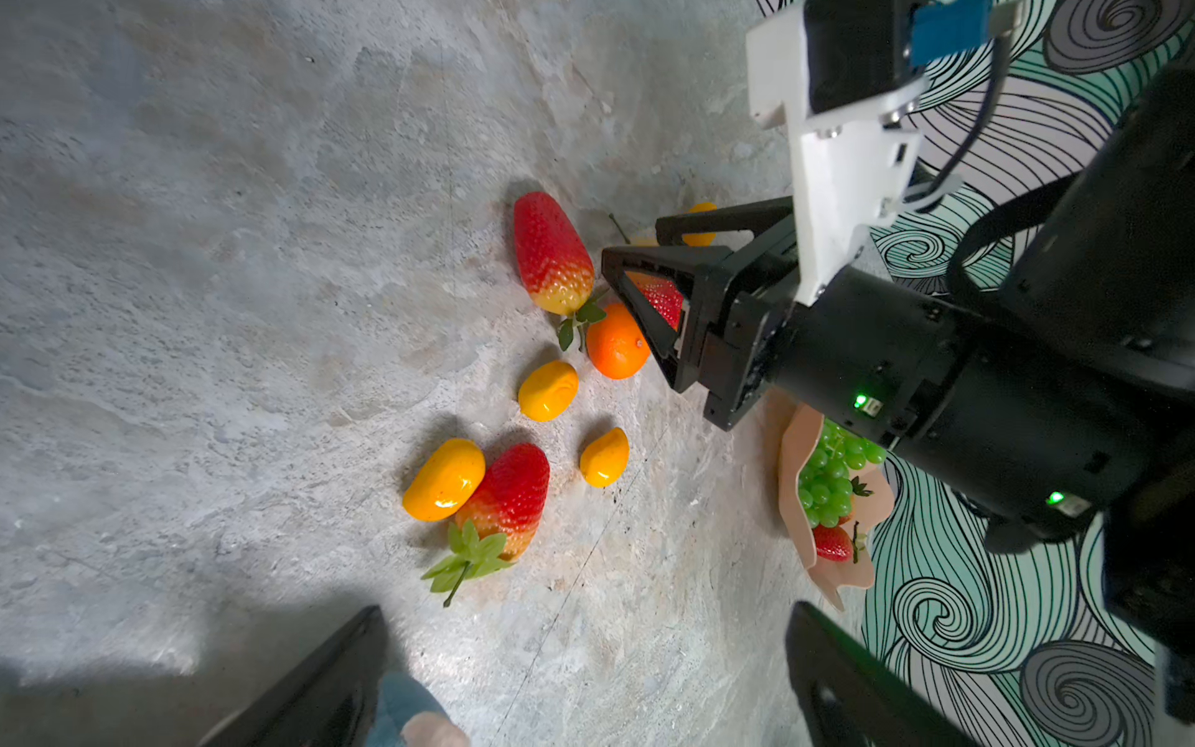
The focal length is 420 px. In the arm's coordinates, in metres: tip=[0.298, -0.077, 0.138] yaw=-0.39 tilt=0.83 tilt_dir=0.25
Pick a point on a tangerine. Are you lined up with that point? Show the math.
Tangerine: pixel (616, 343)
Going straight down, the gripper lands at: (411, 501)
Gap right in the image ≈ 0.110 m
Gap up in the image ≈ 0.069 m
Image right, in the arm's axes = (cos(yaw), sin(yaw)) = (cos(-0.39), sin(-0.39)) = (0.925, -0.380)
Image up, in the arm's axes = (-sin(yaw), cos(yaw)) = (0.380, 0.925)
Move = gap right × image right + gap up × image up = 0.110 × (0.925, -0.380) + 0.069 × (0.380, 0.925) = (0.128, 0.022) m
Goal = tip + move = (0.298, -0.077) + (0.128, 0.022) = (0.426, -0.055) m
Distance to move = √(0.128² + 0.022²) = 0.130 m
Lined up (within 0.02 m)? 0.130 ≥ 0.02, so no
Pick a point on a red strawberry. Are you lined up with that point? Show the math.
Red strawberry: pixel (549, 250)
Going straight down, the gripper lands at: (411, 501)
Gap right in the image ≈ 0.062 m
Gap up in the image ≈ 0.111 m
Image right, in the arm's axes = (cos(yaw), sin(yaw)) = (cos(-0.39), sin(-0.39)) = (0.925, -0.380)
Image up, in the arm's axes = (-sin(yaw), cos(yaw)) = (0.380, 0.925)
Move = gap right × image right + gap up × image up = 0.062 × (0.925, -0.380) + 0.111 × (0.380, 0.925) = (0.100, 0.079) m
Goal = tip + move = (0.298, -0.077) + (0.100, 0.079) = (0.398, 0.002) m
Distance to move = √(0.100² + 0.079²) = 0.127 m
Lined up (within 0.02 m)? 0.127 ≥ 0.02, so no
